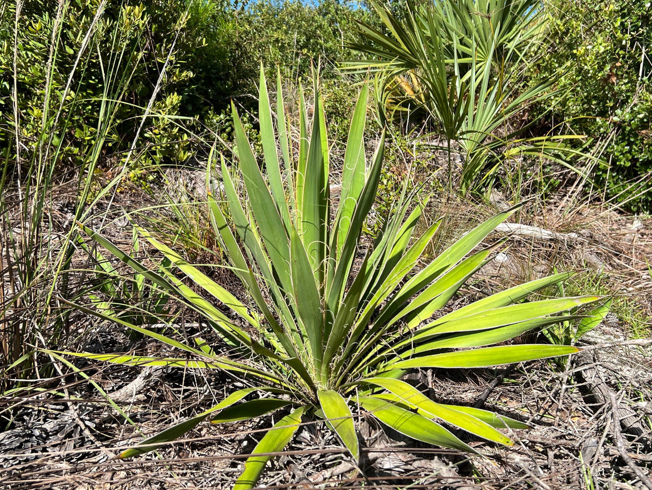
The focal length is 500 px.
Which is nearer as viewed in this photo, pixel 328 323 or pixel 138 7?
pixel 328 323

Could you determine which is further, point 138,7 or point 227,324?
point 138,7

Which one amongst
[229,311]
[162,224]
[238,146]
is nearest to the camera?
[238,146]

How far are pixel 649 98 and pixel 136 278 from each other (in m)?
3.24

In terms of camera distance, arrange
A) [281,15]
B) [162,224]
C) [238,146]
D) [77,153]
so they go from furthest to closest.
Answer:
[281,15] > [77,153] > [162,224] > [238,146]

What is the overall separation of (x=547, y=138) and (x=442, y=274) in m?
2.13

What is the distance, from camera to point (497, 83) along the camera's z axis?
2.80 metres

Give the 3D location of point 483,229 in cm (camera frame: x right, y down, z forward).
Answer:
(48, -5, 149)

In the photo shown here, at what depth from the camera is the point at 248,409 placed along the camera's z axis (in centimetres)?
123

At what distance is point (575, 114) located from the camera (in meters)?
3.54

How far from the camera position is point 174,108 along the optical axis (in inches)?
128

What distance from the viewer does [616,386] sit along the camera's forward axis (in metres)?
1.55

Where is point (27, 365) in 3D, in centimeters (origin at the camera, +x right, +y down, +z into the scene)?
(-85, 35, 148)

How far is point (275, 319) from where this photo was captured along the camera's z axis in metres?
1.29

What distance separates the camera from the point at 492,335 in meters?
1.39

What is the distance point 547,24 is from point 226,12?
2728 millimetres

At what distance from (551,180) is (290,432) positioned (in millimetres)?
2700

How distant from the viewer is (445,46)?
12.4 ft

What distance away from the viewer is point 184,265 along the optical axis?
62.0 inches

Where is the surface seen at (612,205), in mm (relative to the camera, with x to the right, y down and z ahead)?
(1783, -242, 3037)

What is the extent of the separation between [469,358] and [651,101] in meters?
2.74

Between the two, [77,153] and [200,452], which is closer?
[200,452]

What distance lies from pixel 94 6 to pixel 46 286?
199 cm
